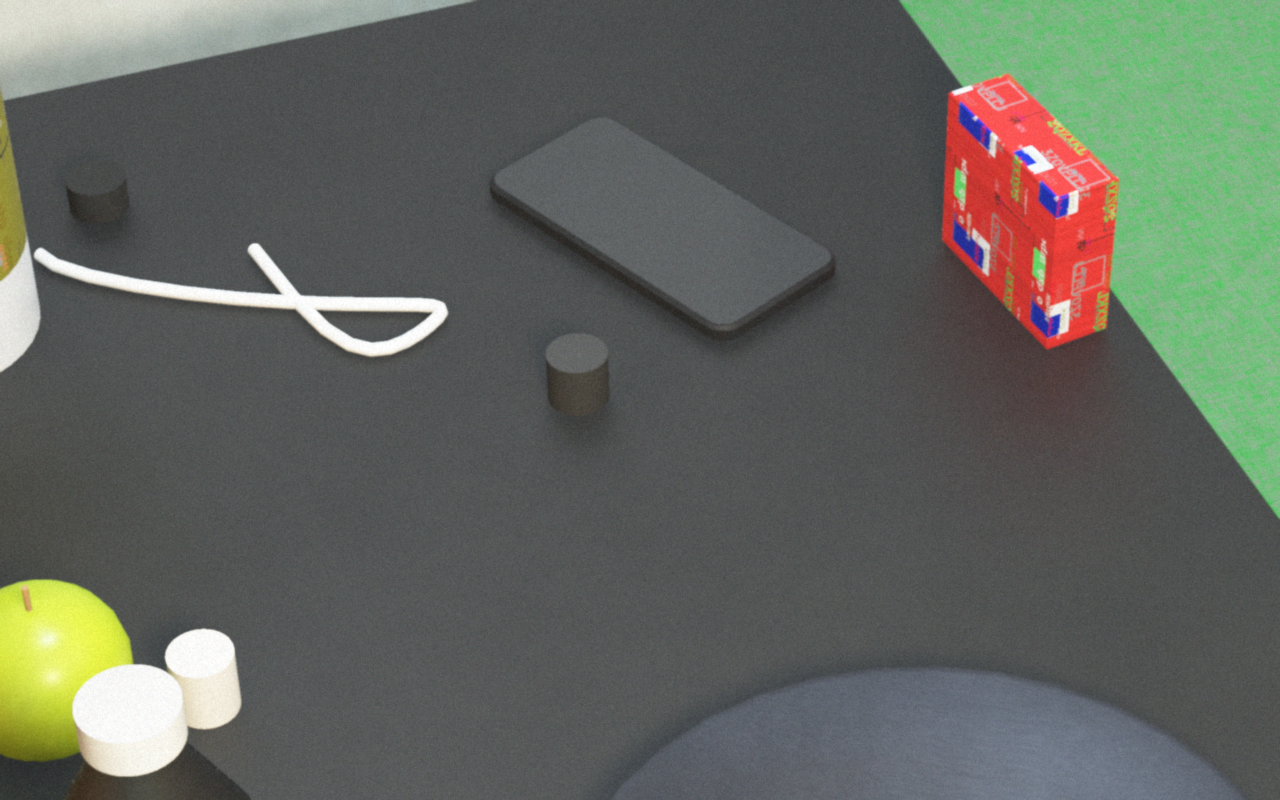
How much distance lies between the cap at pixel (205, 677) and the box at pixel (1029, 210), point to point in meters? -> Roughly 0.37m in a straight line.
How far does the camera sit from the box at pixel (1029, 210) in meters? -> 1.31m, roughly.
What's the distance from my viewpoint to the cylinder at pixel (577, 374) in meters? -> The cylinder at pixel (577, 374) sits about 1.29m away.
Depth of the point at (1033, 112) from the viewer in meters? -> Looks like 1.32m.
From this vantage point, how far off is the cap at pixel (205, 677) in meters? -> The depth is 1.17m.
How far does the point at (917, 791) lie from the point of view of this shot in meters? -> Roughly 1.14m from the viewpoint.
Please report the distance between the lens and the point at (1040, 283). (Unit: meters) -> The camera is 1.32m from the point at (1040, 283).
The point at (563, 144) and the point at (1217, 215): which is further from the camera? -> The point at (1217, 215) is more distant.
